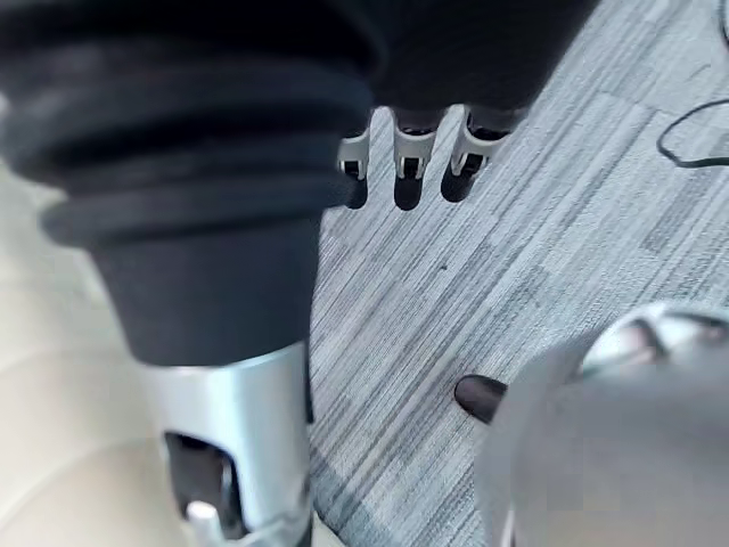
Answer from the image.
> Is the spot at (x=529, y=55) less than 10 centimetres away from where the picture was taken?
yes
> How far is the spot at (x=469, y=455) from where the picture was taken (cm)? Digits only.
52.9
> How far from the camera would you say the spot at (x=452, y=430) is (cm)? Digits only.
54.8
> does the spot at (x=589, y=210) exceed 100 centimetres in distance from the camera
no
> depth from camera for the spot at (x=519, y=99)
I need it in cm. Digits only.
9.2
